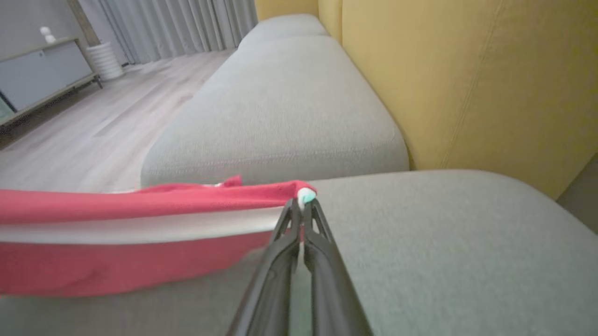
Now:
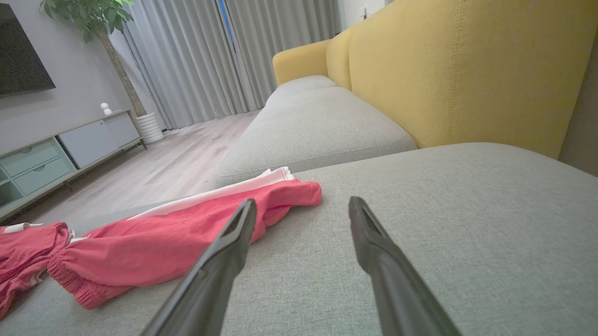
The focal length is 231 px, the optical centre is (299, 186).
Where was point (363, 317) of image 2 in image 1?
out of view
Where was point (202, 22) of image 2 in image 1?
out of view
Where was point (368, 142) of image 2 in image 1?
[345, 141]
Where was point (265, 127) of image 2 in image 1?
[219, 93]
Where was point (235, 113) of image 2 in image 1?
[209, 49]
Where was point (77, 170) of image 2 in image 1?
[15, 113]
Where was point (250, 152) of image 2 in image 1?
[188, 137]
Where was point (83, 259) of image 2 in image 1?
out of view
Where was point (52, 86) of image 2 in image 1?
out of view
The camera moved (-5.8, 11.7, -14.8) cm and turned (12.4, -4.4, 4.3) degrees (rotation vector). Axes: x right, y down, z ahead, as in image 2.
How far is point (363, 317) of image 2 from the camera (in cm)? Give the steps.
Match in image 1: out of view, so can't triangulate
Depth by eye ~ 17.3 cm
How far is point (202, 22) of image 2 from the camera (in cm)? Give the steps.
Match in image 1: out of view, so can't triangulate
Depth by eye ~ 300.6 cm
